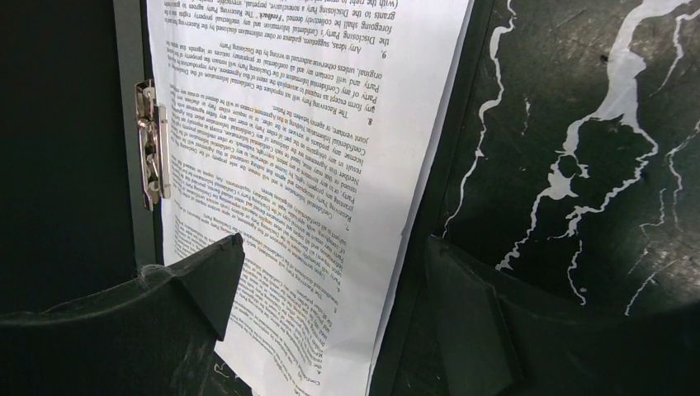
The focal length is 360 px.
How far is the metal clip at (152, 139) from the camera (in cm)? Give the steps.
True size ≈ 9.3 cm
Edges: (148, 80), (158, 201)
Apparent size = √((158 - 148)² + (201 - 80)²) = 121 px
Depth = focal length × true size / apparent size = 360 × 9.3 / 121 = 27.7 cm
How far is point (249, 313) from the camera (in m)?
0.247
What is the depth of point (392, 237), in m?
0.161
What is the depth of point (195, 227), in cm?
26.2
